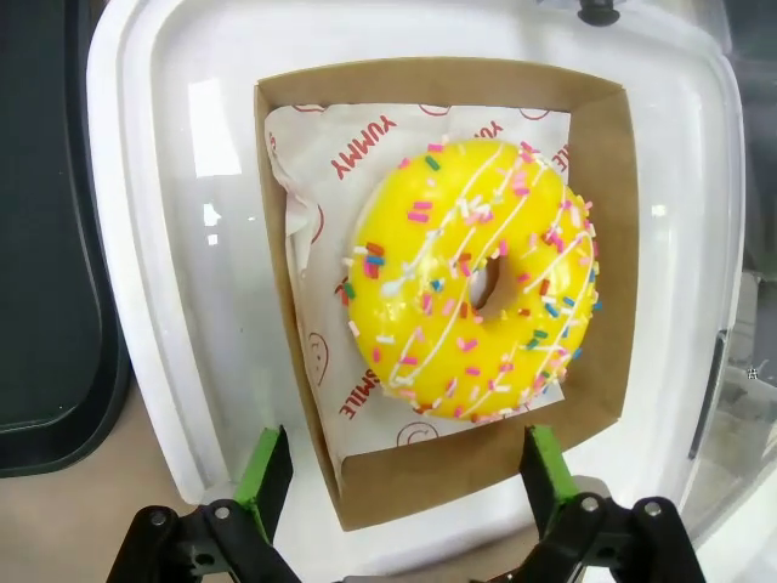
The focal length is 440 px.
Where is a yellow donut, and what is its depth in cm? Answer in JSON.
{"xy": [463, 205], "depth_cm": 11.4}
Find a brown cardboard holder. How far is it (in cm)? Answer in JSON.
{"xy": [386, 485], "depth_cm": 14.8}
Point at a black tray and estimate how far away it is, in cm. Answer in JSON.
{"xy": [63, 351], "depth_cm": 12.0}
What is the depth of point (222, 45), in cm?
11.0
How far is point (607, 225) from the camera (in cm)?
15.2
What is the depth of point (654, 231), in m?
0.19
